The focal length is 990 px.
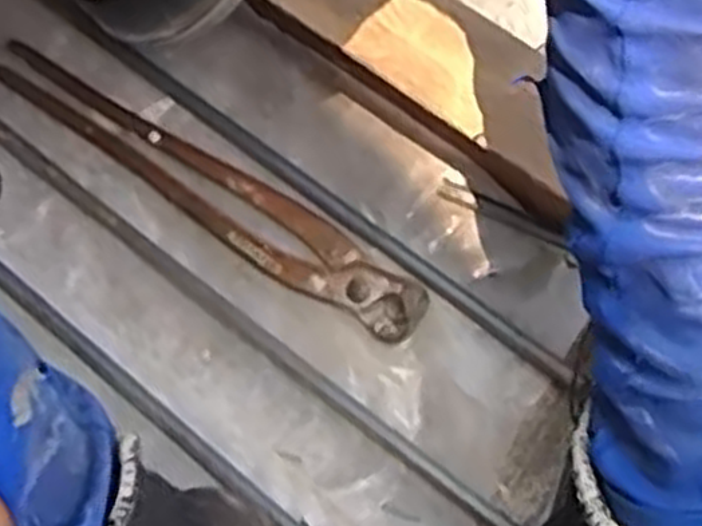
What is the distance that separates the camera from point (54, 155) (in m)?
0.496

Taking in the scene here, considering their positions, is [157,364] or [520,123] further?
[157,364]

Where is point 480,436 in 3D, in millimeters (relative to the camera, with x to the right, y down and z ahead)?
(56, 74, 428)

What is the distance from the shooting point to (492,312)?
0.445 meters

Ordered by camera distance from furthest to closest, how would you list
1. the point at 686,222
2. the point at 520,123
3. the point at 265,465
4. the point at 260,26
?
the point at 260,26
the point at 265,465
the point at 520,123
the point at 686,222

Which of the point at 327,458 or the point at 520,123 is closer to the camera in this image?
the point at 520,123

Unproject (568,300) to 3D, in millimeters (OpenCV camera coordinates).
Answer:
(99, 17, 444)

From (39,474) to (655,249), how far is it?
18.2 cm

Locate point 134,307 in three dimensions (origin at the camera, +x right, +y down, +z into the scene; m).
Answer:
(-0.096, 0.019, 0.477)

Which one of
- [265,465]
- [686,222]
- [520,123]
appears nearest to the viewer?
[686,222]

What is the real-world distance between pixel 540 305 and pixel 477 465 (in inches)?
2.94

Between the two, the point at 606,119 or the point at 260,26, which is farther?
the point at 260,26

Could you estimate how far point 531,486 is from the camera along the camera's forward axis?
43.1cm

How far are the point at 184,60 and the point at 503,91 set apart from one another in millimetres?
181

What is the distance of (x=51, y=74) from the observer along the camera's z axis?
1.633 ft

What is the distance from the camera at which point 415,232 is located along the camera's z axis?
1.518 ft

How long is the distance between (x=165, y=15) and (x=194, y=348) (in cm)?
14.9

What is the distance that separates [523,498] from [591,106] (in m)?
0.226

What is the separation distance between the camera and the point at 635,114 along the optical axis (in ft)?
0.798

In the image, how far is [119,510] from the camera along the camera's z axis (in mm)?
308

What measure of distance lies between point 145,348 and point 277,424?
7.0 centimetres

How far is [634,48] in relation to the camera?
234 mm

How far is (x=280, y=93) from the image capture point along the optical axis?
1.606ft
